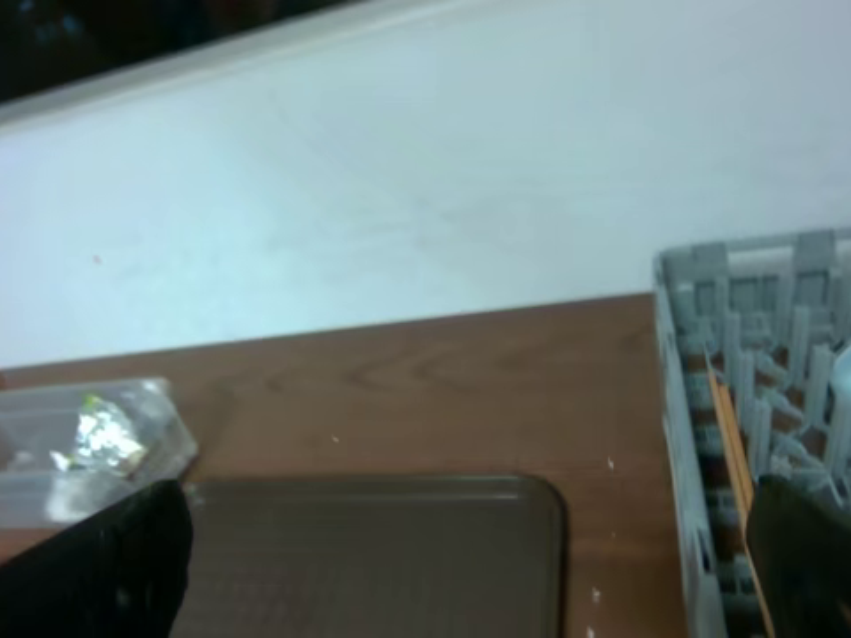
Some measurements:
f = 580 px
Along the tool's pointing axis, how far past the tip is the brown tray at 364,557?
approx. 290 millimetres
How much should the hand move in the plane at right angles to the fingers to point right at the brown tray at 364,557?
left: 81 millimetres / down: 322 millimetres
